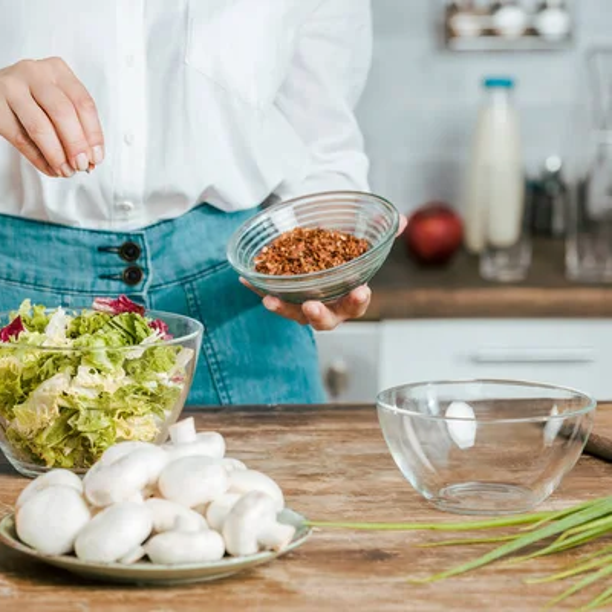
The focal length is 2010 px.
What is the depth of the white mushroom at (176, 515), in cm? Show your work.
Edges: (152, 527), (207, 524)
Actual size ≈ 3.5 cm
Size in pixels = √((207 − 152)² + (527 − 524)²) = 55 px
Depth = focal length × actual size ÷ size in pixels = 2010 × 3.5 ÷ 55 = 127.9 cm
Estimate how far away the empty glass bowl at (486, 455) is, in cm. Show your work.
Edges: (378, 423), (593, 423)
Actual size ≈ 14.9 cm
Size in pixels = 593 − 378 = 215 px
Depth = focal length × actual size ÷ size in pixels = 2010 × 14.9 ÷ 215 = 139.3 cm
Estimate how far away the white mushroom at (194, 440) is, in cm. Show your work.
Edges: (163, 445), (225, 445)
Actual size ≈ 4.2 cm
Size in pixels = 225 − 163 = 62 px
Depth = focal length × actual size ÷ size in pixels = 2010 × 4.2 ÷ 62 = 136.2 cm
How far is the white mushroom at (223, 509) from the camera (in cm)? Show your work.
Edges: (232, 492), (210, 528)
Actual size ≈ 2.7 cm
Size in pixels = √((232 − 210)² + (528 − 492)²) = 42 px
Depth = focal length × actual size ÷ size in pixels = 2010 × 2.7 ÷ 42 = 129.2 cm
